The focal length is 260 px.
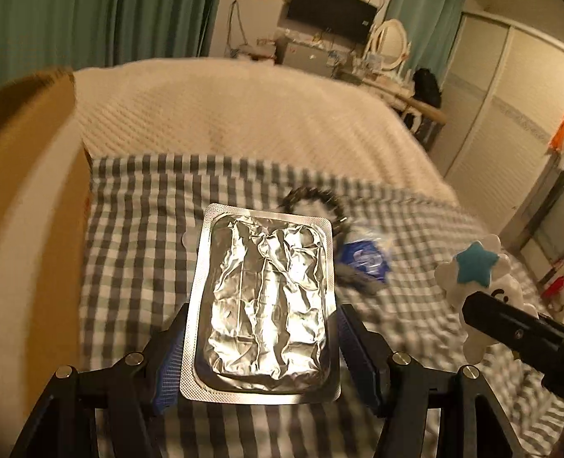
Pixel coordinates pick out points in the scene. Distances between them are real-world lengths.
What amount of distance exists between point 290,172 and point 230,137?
82 mm

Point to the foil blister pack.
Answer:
[266, 303]

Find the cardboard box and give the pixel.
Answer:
(14, 216)

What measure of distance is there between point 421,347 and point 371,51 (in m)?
2.16

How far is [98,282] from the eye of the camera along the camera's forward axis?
0.15 meters

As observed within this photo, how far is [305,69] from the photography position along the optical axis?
1.46 m

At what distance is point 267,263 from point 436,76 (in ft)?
8.64

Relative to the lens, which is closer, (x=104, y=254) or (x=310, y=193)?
(x=104, y=254)

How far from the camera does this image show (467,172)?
1660mm

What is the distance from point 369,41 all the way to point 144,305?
7.232 ft

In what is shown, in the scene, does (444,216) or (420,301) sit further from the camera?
(444,216)

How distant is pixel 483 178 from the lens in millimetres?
1505

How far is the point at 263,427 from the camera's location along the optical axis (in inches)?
4.52

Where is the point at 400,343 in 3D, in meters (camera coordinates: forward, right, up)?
(0.170, 0.094, -0.087)

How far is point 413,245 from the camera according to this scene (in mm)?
267

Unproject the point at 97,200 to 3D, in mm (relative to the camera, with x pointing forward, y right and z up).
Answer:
(202, -178, 30)

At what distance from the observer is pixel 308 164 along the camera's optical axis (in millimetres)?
299

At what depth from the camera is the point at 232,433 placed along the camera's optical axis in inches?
4.25

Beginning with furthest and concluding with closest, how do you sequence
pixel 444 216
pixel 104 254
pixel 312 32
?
1. pixel 312 32
2. pixel 444 216
3. pixel 104 254
